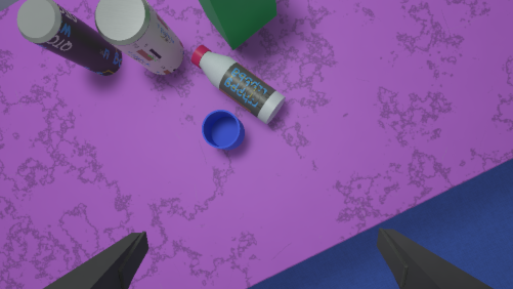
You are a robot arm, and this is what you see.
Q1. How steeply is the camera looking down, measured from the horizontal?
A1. 83°

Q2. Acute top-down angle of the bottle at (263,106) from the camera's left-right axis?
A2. 37°

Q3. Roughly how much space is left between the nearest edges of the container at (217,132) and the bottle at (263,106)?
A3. 17 mm

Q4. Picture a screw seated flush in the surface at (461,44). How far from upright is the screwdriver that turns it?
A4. 0°

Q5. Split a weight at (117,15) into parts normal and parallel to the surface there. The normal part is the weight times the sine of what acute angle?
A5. 90°

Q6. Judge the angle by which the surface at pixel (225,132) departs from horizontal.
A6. 0°

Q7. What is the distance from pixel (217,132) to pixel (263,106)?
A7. 87 mm

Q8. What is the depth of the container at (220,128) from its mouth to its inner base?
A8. 43 mm

